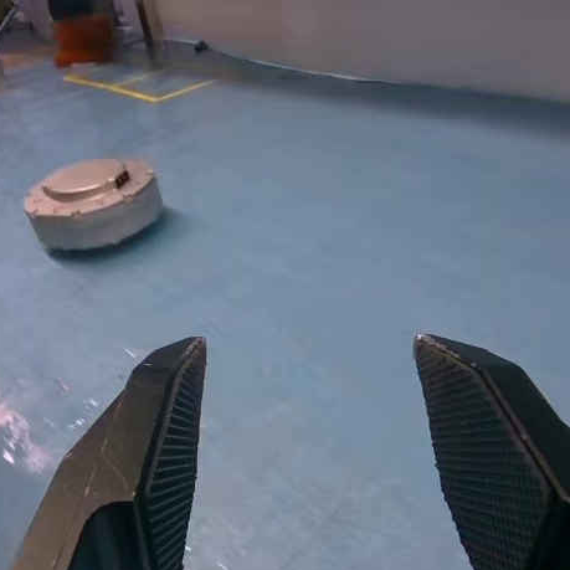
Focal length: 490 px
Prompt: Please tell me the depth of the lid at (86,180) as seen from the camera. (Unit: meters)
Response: About 0.384 meters

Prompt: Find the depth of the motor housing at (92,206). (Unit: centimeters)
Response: About 36.8 centimeters

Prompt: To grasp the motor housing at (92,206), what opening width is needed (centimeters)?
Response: About 10.2 centimeters

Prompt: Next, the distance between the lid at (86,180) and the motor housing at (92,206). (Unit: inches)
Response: About 1.2 inches

